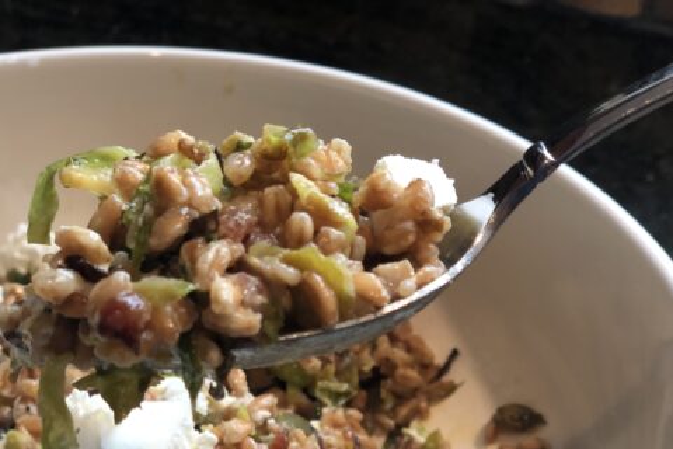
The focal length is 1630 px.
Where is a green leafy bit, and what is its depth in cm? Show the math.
Location: (72, 177)
Edge pixels: (27, 230), (117, 146)
Apparent size = √((117 - 27)² + (230 - 146)²) = 123 px
True size ≈ 2.5 cm
Distance from the camera = focal length · true size / apparent size = 1630 · 2.5 / 123 = 33.1 cm
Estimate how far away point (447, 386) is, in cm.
38.7
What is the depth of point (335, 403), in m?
0.378
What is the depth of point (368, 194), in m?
0.321
